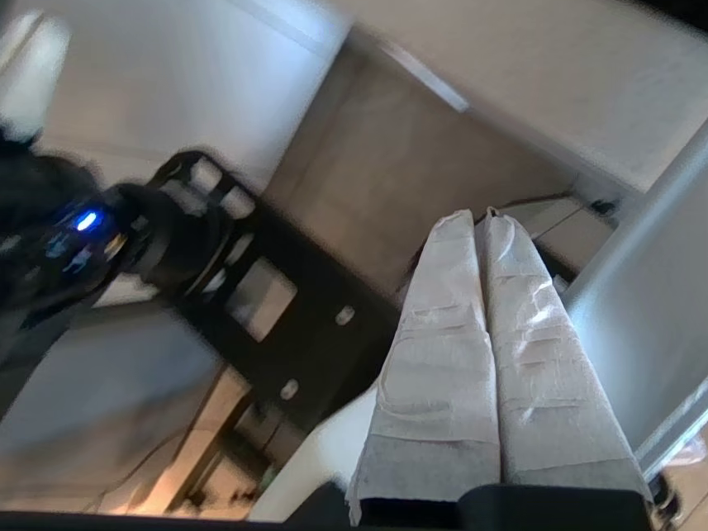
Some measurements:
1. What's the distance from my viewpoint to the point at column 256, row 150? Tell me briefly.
Maybe 126.9 centimetres.
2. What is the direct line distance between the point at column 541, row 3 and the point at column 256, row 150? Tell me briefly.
~99.0 centimetres
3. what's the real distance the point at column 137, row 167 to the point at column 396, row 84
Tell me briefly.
It comes to 58.7 centimetres.
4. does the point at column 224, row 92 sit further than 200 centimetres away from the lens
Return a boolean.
false
